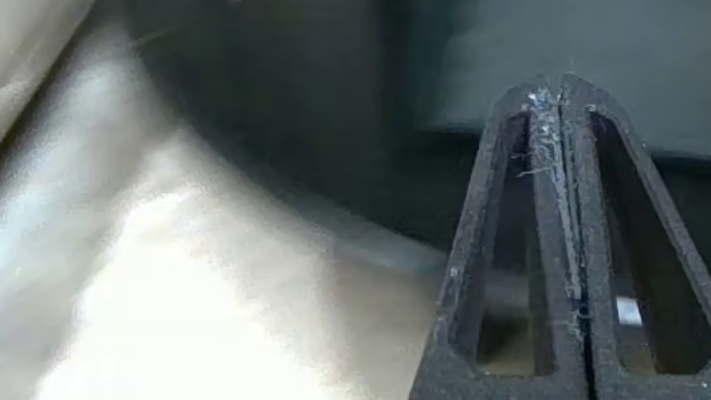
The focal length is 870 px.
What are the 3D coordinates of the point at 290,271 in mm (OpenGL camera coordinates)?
(-69, -81, -1038)

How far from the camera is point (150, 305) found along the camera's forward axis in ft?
3.386

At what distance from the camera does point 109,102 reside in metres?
1.272

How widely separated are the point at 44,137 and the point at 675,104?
0.947m

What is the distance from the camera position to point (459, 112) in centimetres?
53.0

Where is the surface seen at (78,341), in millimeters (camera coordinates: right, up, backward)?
(-294, -152, -1013)

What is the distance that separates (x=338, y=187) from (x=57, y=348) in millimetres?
625

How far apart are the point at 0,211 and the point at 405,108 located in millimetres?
781

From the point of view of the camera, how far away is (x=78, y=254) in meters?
1.099

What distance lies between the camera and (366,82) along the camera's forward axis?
0.556 meters

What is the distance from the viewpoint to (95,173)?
3.888 feet

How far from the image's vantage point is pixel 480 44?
1.865 feet

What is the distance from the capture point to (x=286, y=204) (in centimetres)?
49.0

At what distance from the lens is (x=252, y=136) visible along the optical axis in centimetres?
53.0

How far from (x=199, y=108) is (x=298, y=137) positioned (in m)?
0.069

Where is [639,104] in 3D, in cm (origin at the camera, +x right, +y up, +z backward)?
(17.4, 5.9, -51.3)
